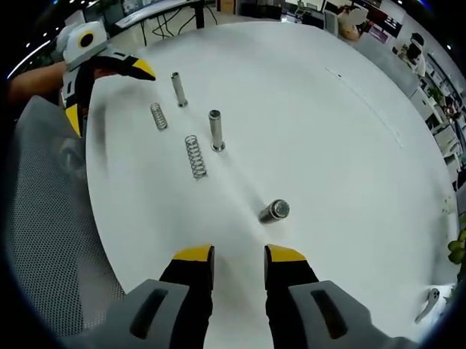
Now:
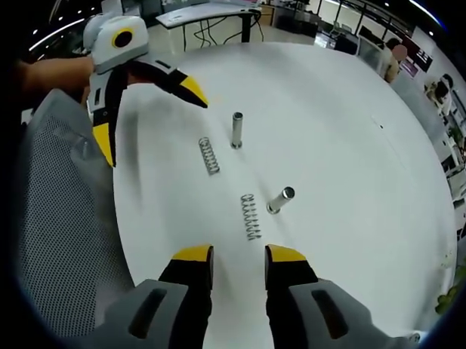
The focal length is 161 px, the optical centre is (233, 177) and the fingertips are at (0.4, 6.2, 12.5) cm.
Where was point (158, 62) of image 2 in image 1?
[116, 54]
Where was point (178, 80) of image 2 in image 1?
[131, 63]
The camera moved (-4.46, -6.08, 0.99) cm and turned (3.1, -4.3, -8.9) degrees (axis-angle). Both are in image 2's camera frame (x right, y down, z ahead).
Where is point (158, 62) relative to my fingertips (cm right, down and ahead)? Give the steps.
Same point in image 1: (116, 54)
Lens distortion: too large to triangulate
Depth by eye ≈ 15.3 cm
Right of the camera ≈ -9.7 cm
Down from the camera ≈ -14.9 cm
Offset = (right, down, depth) - fingertips = (-9.7, -14.9, 15.3) - (0.4, 6.2, 12.5) = (-10.1, -21.1, 2.8) cm
Is that point where the fingertips would close? no
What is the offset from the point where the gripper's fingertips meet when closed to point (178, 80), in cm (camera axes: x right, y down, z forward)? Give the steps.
Same point in image 1: (131, 63)
Lens distortion: too large to triangulate
Depth by eye ≈ 16.5 cm
Right of the camera ≈ -6.8 cm
Down from the camera ≈ -12.1 cm
Offset = (right, down, depth) - fingertips = (-6.8, -12.1, 16.5) - (0.4, 6.2, 12.5) = (-7.2, -18.3, 4.0) cm
Is that point where the fingertips would close? no
